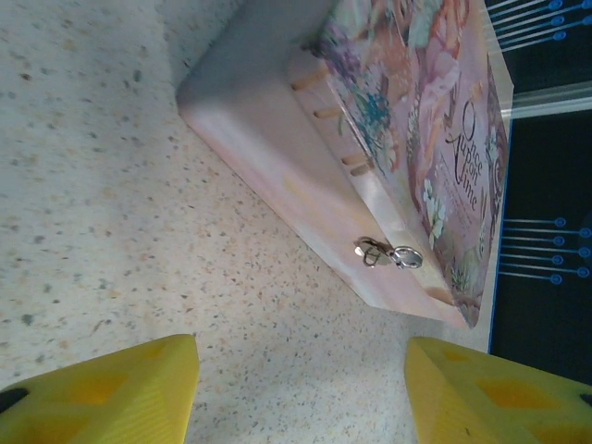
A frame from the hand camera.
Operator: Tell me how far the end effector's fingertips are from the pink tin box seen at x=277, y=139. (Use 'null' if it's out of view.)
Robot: Roughly 9.1cm.
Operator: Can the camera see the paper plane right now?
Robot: No.
